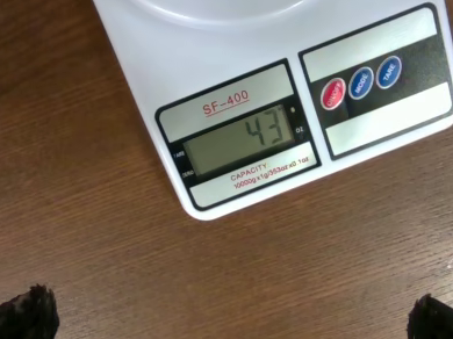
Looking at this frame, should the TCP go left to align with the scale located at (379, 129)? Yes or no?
No.

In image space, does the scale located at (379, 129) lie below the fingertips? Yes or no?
No.

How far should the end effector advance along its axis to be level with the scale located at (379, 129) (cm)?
11.2 cm or so.

